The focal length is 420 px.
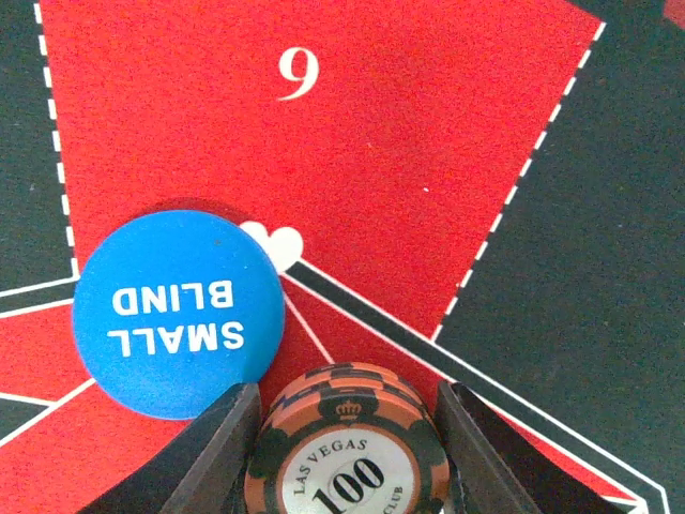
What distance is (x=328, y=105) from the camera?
10.0 cm

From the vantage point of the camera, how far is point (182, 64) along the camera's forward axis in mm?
99

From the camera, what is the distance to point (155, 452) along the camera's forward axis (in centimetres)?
10.0

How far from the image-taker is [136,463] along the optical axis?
0.10 m

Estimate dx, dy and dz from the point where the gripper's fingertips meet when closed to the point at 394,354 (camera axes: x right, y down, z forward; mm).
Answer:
(11, -11, 5)

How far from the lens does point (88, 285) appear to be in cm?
9.4

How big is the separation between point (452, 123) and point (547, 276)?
0.144 ft

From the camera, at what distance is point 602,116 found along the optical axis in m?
0.10

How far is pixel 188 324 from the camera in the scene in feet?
0.31

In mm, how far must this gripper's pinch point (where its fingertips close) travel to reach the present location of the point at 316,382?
16

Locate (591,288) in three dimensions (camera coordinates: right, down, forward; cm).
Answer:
(6.1, 0.8, 10.1)

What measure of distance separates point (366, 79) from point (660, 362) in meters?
0.10

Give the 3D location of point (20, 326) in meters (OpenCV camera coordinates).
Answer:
(-0.077, 0.017, 0.099)

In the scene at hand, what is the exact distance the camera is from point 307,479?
0.08 m

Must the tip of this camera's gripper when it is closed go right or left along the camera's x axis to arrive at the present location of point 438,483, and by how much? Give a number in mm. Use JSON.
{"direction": "right", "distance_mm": 17}

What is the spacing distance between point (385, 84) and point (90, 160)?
0.07 metres

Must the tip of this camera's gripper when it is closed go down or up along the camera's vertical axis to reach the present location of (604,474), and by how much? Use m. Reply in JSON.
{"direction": "down", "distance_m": 0.019}

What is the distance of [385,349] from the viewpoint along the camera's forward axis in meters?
0.10

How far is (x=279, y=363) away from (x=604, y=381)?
8.0 cm

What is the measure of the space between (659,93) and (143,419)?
14.8 centimetres

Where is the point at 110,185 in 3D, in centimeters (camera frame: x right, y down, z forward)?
(-5.5, -1.7, 9.9)

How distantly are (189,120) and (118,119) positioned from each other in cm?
1.7
